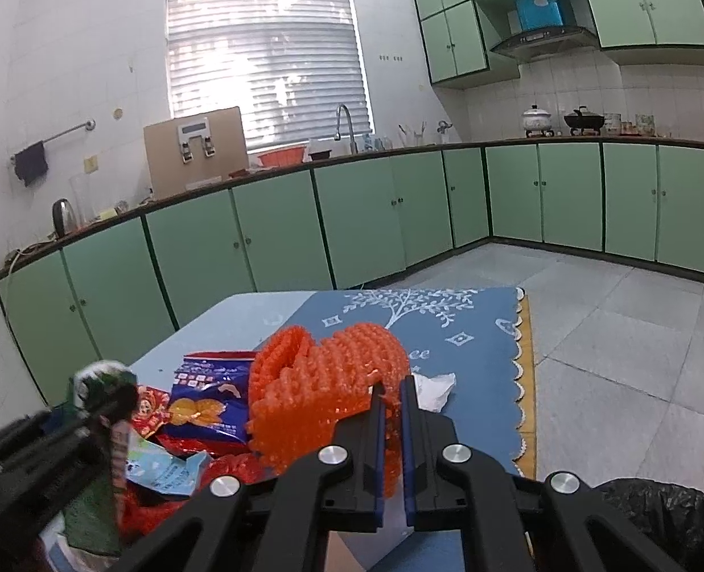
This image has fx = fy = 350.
Question: depth of the blue patterned mat at (449, 330)
It may not be in the frame, in which case answer 'none'.
Answer: 0.40 m

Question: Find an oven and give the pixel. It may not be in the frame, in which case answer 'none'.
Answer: none

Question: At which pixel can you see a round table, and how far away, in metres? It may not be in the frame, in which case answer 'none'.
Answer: none

Question: The crumpled white tissue or the point at (282, 264): which one is farther away from the camera? It may not be in the frame, in which case answer 'none'.
Answer: the point at (282, 264)

Question: how far away is the point at (555, 104) from the camera in this shot
Answer: 2.15 m

Question: Can the camera see the blue snack bag right now? Write 1 for yes and 0 for no.
Answer: 1

